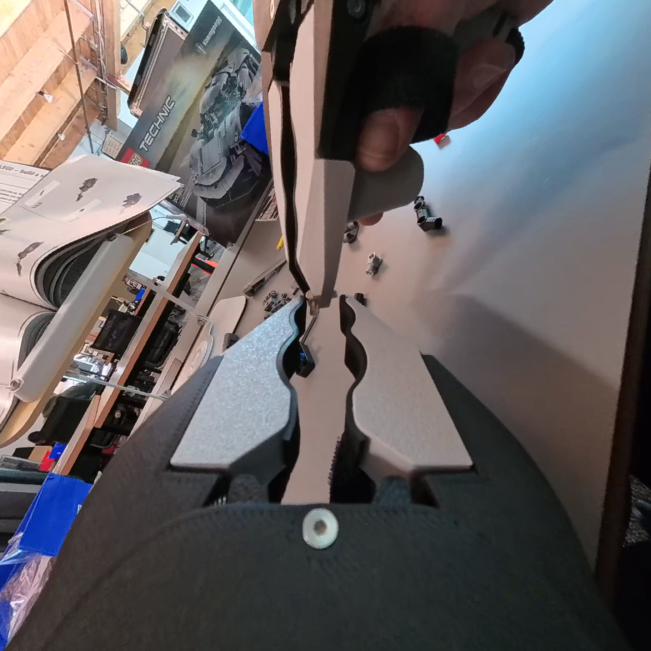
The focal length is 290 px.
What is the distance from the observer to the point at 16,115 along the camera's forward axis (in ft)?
13.489

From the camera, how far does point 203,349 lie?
17.57 inches

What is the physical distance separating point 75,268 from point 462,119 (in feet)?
1.387

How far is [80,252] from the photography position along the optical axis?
1.091ft

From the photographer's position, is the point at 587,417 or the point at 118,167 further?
the point at 118,167

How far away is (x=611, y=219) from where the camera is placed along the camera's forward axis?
0.118m

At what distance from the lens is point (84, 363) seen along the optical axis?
3.240m

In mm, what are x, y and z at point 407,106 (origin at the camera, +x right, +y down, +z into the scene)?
(28, -74, 99)

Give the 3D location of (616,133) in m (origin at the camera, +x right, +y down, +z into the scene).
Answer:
(0.130, -0.086, 0.131)

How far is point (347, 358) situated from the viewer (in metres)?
0.108

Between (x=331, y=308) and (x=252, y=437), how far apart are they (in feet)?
0.600

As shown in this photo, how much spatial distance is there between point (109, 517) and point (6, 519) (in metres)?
0.918

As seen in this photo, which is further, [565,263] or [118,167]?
[118,167]

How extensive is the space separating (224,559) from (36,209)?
1.806 feet

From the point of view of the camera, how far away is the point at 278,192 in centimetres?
14.7

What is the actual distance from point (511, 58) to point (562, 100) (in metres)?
0.065

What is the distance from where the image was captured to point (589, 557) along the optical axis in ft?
0.273

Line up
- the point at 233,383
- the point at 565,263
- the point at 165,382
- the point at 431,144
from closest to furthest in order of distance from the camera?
the point at 233,383
the point at 565,263
the point at 431,144
the point at 165,382

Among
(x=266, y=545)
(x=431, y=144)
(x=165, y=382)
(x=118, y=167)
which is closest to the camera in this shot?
(x=266, y=545)

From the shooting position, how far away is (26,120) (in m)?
4.827

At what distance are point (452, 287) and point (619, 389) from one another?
8.2 centimetres

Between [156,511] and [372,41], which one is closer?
[156,511]

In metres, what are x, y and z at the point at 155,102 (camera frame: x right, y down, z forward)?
(-0.330, -0.431, 0.560)
